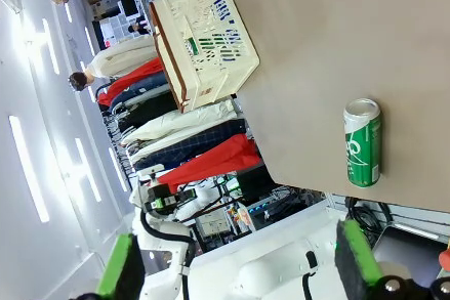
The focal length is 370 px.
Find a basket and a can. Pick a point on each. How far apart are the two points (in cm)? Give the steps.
Basket: pixel (204, 47), depth ≈ 88.0 cm
Can: pixel (362, 114), depth ≈ 52.4 cm
Gap in the image plane ≈ 32.2 cm
Depth gap = 88.0 - 52.4 = 35.6 cm
Distance = √(gap in the image plane² + depth gap²) = √(32.2² + 35.6²) = 48.0 cm
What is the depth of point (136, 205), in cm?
105.2
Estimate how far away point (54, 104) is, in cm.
471.2
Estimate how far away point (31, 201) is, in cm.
302.5
